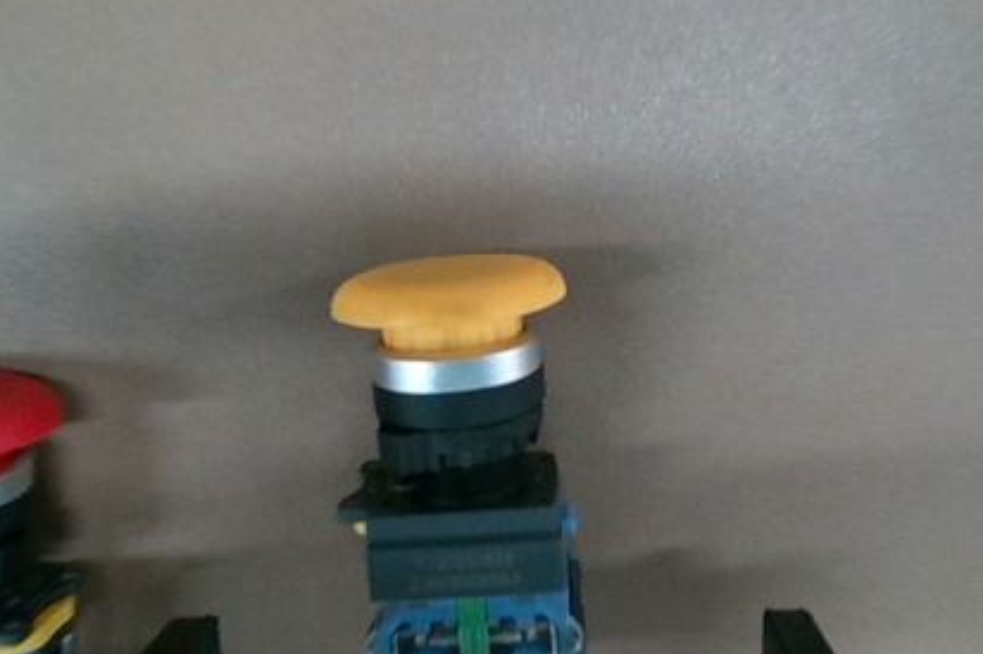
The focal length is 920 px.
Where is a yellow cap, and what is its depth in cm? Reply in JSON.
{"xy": [460, 303], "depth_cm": 15.0}
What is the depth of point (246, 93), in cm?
17.1
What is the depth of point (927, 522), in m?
0.181
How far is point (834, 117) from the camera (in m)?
0.171
